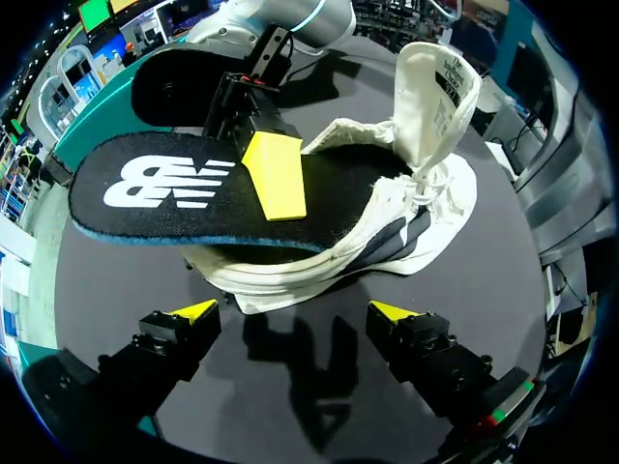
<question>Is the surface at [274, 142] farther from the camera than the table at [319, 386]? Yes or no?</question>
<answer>no</answer>
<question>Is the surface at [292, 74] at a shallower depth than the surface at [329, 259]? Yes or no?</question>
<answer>no</answer>
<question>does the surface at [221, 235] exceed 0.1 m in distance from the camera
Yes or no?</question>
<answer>no</answer>
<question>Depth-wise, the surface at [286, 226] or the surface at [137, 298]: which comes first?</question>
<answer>surface at [286, 226]</answer>
